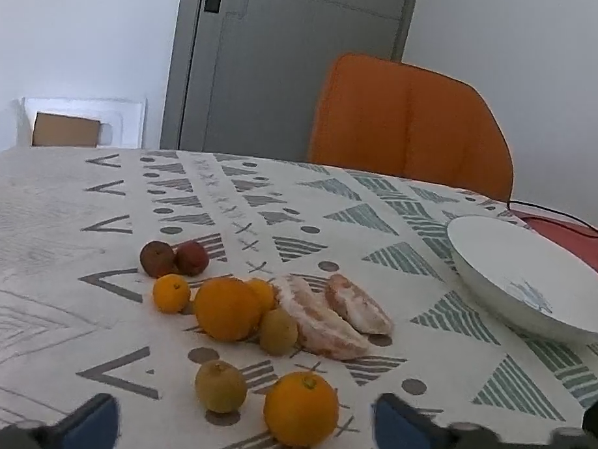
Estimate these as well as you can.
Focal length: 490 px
Is the kiwi at column 219, row 386 too wide to be grasped by fingers that can open only to 7 cm?
Answer: Nope.
Is the orange chair at column 410, row 125 at a larger or smaller distance from the camera than the kiwi at column 219, row 386? Say farther or closer.
Answer: Farther.
From the camera's view, to reach the kiwi at column 219, row 386, which way must the orange chair at column 410, row 125 travel horizontally?
Answer: Left.
To be placed on the kiwi at column 219, row 386, does the orange chair at column 410, row 125 have to go down or up in the frame?
Answer: Down.
